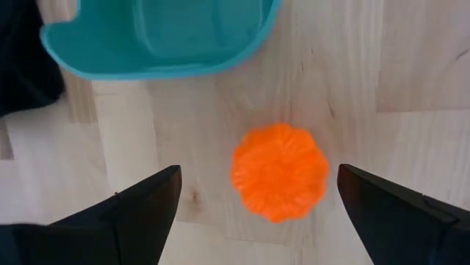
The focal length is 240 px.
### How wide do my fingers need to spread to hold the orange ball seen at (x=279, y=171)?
4.6 cm.

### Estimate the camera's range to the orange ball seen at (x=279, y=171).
10.9 cm.

